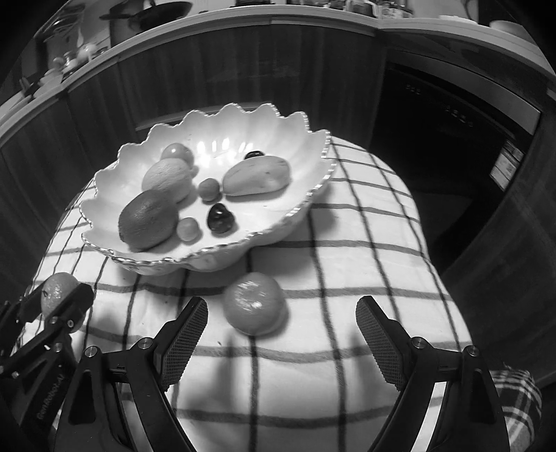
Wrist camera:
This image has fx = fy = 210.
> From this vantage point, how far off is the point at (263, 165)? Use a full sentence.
The point at (263, 165) is at a depth of 213 millimetres.
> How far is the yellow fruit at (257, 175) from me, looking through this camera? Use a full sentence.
From where the picture was taken, the yellow fruit at (257, 175) is about 212 millimetres away.
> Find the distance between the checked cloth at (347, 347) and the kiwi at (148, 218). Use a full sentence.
The checked cloth at (347, 347) and the kiwi at (148, 218) are 196 millimetres apart.
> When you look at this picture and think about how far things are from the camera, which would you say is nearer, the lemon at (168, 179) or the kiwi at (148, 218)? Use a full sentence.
For the lemon at (168, 179) versus the kiwi at (148, 218), closer to the camera is the kiwi.
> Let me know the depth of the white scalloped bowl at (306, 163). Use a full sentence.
The range from the camera to the white scalloped bowl at (306, 163) is 227 millimetres.
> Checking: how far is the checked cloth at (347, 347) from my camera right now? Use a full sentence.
Measured from the camera, the checked cloth at (347, 347) is 142 millimetres away.
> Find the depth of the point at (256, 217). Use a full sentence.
Along the camera's viewing axis, the point at (256, 217) is 216 millimetres out.
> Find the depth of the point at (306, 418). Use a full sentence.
From the viewpoint of this photo, the point at (306, 418) is 109 millimetres away.
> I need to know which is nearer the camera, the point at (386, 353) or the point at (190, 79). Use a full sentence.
Of the point at (386, 353) and the point at (190, 79), the lower depth value goes to the point at (386, 353).
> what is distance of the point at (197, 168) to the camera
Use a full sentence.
Looking through the camera, the point at (197, 168) is about 281 millimetres away.
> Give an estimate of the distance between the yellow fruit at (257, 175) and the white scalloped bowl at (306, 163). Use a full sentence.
A string stretched from the yellow fruit at (257, 175) to the white scalloped bowl at (306, 163) would measure 58 millimetres.
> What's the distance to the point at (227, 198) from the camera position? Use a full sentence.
Relative to the camera, the point at (227, 198) sits at a depth of 235 millimetres.
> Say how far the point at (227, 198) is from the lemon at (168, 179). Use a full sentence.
The point at (227, 198) and the lemon at (168, 179) are 71 millimetres apart.
